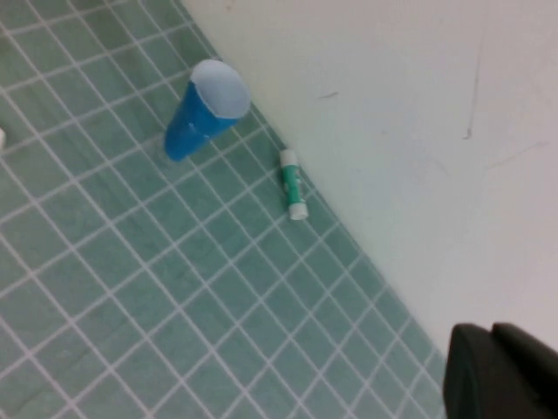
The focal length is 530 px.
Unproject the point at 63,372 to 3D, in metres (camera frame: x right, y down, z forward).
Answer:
(-0.162, 0.122, 0.413)

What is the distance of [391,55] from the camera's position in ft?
1.68

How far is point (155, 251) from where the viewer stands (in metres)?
0.50

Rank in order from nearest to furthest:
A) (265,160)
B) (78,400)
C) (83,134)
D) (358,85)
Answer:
(78,400), (83,134), (358,85), (265,160)

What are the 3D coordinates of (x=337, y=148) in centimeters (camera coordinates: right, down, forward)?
(7.6, -7.8, 61.2)

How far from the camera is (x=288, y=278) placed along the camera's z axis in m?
0.58

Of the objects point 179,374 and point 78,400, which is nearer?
point 78,400

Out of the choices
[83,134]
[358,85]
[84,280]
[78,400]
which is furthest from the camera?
[358,85]

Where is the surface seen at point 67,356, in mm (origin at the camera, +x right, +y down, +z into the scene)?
(-161, 111, 419)

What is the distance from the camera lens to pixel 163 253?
0.50 m

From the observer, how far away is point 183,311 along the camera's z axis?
491 mm

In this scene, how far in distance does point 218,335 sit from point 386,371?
0.22m

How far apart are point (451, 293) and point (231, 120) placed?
35.2 cm

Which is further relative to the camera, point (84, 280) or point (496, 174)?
point (496, 174)

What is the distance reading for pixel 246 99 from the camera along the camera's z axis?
450 mm

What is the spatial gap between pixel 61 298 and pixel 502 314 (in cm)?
46.1

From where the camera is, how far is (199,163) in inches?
22.29

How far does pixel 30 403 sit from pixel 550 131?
1.553 feet

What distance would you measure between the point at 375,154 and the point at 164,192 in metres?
0.23

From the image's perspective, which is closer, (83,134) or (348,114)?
(83,134)

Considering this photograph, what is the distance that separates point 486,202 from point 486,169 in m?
0.04

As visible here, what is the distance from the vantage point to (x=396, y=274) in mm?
657

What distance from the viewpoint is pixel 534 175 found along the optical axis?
1.601 feet
